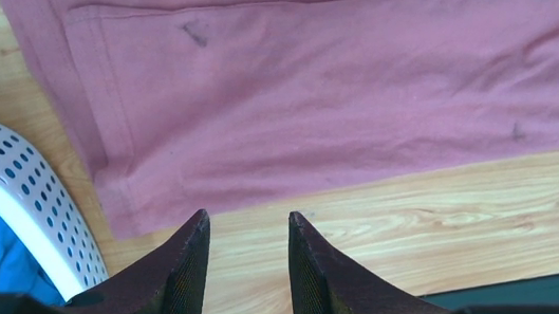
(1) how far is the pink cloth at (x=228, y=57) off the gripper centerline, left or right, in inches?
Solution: About 0.5 inches left.
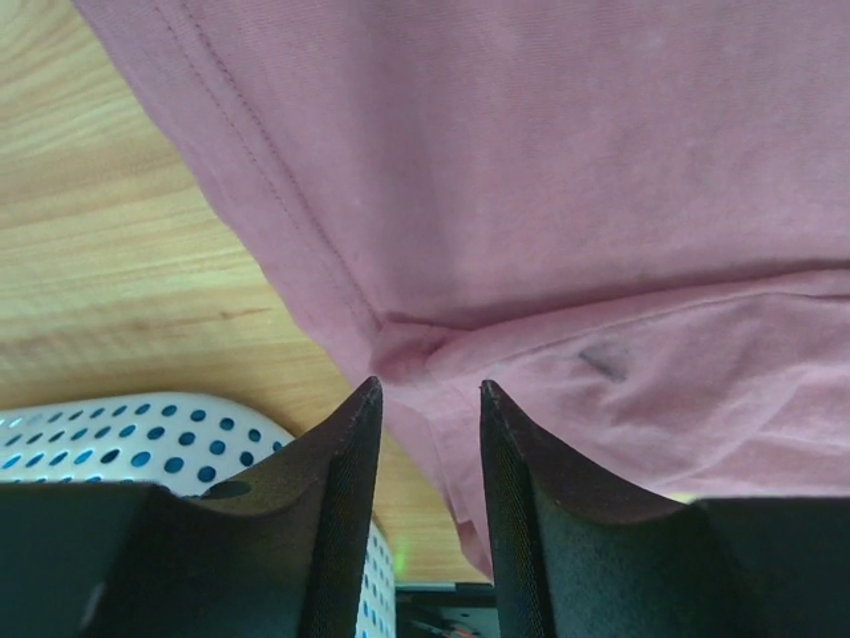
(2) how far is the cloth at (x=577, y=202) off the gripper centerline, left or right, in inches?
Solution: About 1.6 inches right.
